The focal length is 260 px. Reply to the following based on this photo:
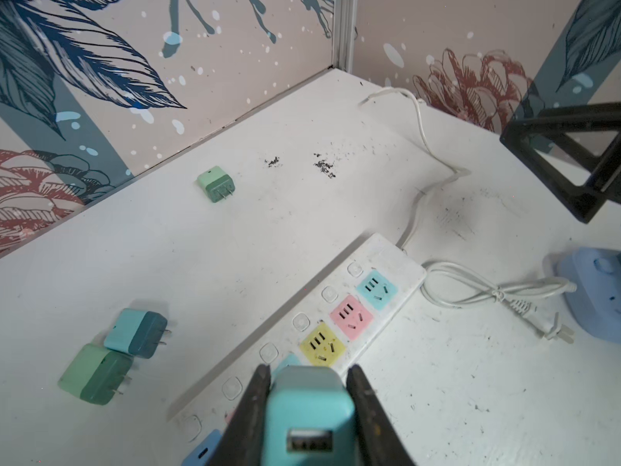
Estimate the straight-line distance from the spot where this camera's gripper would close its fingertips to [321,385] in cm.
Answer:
1.8

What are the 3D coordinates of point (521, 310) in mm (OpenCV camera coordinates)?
(234, 79, 294)

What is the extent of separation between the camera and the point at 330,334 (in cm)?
26.7

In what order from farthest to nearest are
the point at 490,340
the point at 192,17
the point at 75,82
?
the point at 192,17, the point at 75,82, the point at 490,340

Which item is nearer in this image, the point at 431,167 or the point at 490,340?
the point at 490,340

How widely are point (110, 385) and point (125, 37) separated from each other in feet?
1.429

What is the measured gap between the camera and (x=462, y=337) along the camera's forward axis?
11.51 inches

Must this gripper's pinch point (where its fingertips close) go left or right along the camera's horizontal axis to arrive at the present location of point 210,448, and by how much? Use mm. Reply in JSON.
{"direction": "left", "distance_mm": 82}

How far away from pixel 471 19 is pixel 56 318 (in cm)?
76.0

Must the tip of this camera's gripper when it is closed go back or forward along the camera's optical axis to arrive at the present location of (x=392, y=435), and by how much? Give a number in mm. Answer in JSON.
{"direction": "back", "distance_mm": 30}

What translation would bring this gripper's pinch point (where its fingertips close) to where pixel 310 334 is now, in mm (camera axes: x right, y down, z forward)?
(2, 47, 173)

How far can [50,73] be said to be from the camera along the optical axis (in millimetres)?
341

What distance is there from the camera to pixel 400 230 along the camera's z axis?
14.69 inches

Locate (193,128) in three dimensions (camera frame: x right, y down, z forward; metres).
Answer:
(-0.235, -0.195, 0.517)

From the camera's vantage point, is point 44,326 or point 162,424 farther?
point 44,326

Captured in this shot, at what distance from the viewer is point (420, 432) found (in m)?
0.246

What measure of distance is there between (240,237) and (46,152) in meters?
0.312

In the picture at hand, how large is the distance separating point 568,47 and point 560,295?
36.1cm

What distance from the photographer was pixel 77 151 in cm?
40.3

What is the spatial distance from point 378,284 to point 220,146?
377 mm

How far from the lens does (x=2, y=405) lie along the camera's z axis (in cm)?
26.3

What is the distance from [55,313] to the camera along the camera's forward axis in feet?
1.039

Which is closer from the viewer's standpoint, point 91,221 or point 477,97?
point 91,221

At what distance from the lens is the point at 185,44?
43.8 cm

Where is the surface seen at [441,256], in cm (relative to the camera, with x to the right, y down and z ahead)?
(17.4, 2.9, 35.0)

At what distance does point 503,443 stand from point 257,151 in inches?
18.96

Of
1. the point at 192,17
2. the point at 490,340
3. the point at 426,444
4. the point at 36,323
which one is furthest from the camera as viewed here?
the point at 192,17
